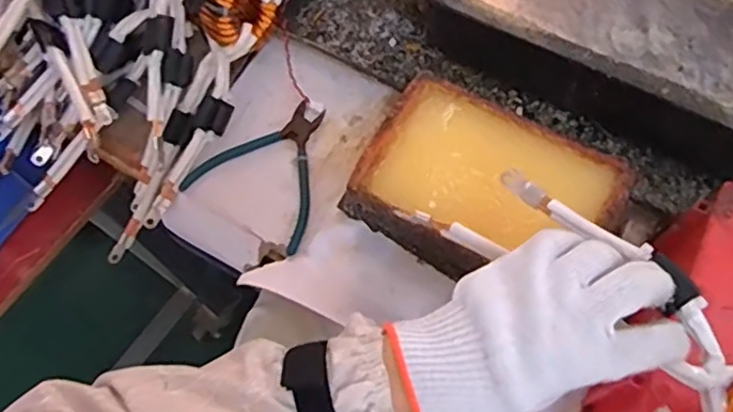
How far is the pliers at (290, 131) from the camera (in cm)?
60.0
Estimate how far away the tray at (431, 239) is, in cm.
54.8
